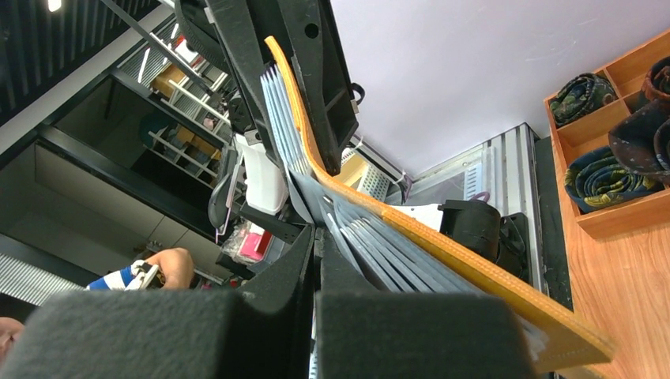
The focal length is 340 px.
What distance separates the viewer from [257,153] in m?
0.411

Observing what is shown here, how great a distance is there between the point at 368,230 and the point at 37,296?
4.020m

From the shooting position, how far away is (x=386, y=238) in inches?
3.73

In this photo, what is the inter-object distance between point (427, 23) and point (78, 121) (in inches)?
174.96

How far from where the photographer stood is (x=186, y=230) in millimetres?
4067

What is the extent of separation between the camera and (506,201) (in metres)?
0.576

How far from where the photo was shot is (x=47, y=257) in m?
3.173

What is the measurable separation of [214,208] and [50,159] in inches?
162.17

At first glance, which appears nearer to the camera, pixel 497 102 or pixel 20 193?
pixel 497 102

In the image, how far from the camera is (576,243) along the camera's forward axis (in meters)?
0.441

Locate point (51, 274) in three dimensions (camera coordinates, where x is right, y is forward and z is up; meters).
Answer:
(-2.612, 3.137, -0.810)

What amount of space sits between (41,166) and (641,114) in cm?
485.2

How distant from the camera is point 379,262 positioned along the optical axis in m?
0.094

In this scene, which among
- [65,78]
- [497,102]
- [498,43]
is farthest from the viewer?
[65,78]

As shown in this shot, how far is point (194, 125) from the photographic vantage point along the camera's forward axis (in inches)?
163.84

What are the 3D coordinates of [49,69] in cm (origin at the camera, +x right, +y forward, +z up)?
(-271.7, 323.6, 114.0)

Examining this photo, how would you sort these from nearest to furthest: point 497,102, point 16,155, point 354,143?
point 497,102 → point 354,143 → point 16,155

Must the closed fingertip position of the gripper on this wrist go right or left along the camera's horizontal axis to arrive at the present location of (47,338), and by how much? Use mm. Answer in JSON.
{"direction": "left", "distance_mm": 20}

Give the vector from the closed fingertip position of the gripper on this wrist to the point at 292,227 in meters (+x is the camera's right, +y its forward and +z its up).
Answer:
(-0.054, 0.371, -0.042)

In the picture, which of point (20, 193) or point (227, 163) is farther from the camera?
point (20, 193)

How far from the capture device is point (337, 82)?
212mm

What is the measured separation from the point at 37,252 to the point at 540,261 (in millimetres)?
4080

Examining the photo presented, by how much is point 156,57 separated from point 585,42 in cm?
453.9

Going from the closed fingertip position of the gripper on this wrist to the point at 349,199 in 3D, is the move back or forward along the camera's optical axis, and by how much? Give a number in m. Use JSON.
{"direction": "back", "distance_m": 0.048}

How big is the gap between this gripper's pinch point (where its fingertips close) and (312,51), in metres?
0.095

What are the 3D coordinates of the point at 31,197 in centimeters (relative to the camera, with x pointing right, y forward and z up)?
(-340.4, 381.9, -10.7)

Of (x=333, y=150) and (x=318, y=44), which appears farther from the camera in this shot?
(x=318, y=44)
